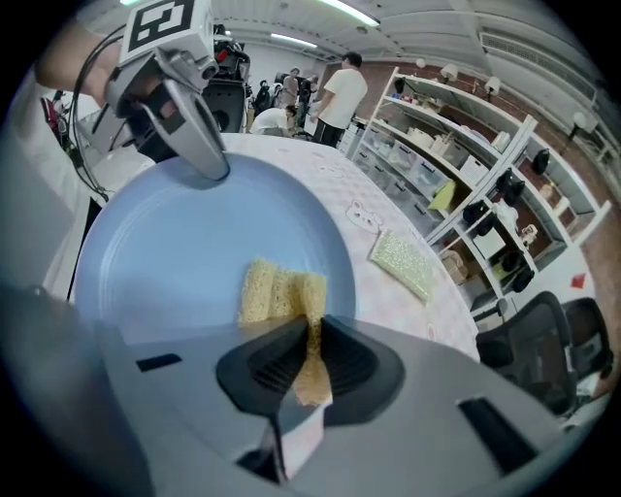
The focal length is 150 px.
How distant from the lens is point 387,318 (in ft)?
0.53

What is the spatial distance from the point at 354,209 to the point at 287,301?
0.751 ft

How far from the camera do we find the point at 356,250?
214mm

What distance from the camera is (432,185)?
130.0 centimetres

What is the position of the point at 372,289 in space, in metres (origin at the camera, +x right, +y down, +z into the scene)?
(0.074, 0.060, 0.180)

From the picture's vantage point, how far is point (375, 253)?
208mm

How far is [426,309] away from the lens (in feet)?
0.61

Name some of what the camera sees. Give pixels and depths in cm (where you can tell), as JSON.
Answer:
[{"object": "sponge", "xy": [276, 290], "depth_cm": 11.6}, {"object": "plate", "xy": [184, 243]}]

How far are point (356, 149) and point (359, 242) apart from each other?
9.024 feet

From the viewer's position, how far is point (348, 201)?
0.967 ft

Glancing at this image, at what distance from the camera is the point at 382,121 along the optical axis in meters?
1.79

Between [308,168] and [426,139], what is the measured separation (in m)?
2.07

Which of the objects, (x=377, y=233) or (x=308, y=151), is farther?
(x=308, y=151)

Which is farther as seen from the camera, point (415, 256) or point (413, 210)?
point (413, 210)

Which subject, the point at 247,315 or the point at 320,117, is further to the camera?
the point at 320,117

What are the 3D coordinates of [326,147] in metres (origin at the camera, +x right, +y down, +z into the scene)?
(0.043, -0.378, 0.512)

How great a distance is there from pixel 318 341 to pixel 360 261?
133mm

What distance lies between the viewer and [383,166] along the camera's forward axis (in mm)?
1889
